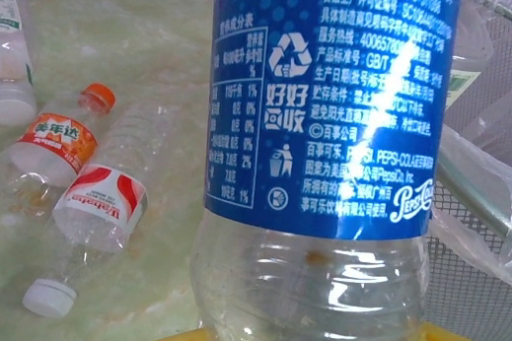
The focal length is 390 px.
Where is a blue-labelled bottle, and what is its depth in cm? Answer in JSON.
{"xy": [330, 64], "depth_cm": 6.5}
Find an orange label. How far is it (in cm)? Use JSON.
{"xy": [56, 133], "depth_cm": 34.2}
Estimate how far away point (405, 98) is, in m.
0.069
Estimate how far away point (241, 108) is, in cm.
7.1
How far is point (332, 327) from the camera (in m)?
0.072
